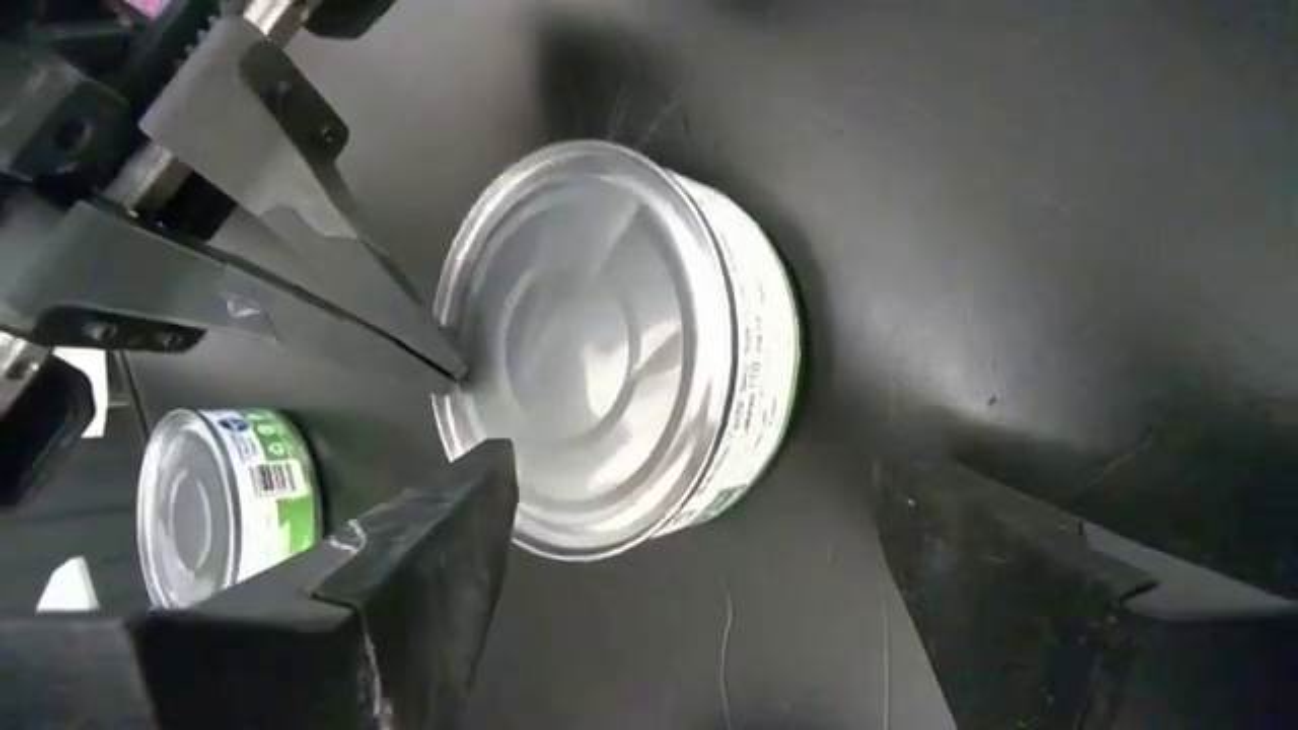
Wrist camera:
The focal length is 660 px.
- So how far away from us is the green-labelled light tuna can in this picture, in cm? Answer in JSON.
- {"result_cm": 13.7}
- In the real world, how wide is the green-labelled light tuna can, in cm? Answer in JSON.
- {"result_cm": 8.1}
